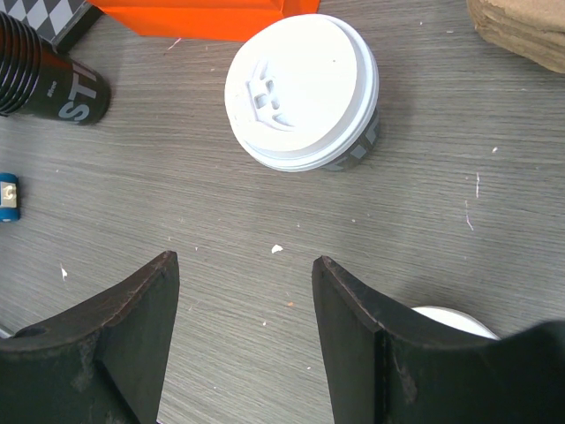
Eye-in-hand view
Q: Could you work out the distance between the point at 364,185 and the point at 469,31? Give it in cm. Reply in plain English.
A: Around 12.7 cm.
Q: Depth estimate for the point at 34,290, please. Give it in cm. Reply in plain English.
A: Depth: 45.2 cm.
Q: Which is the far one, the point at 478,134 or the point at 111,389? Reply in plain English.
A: I'd go with the point at 478,134.
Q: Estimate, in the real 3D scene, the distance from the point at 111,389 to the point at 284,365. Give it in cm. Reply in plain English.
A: That's roughly 25.0 cm.
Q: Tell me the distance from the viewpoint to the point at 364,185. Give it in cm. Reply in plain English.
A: The depth is 29.5 cm.
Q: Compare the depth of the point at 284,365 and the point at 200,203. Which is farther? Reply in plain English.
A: The point at 200,203 is deeper.
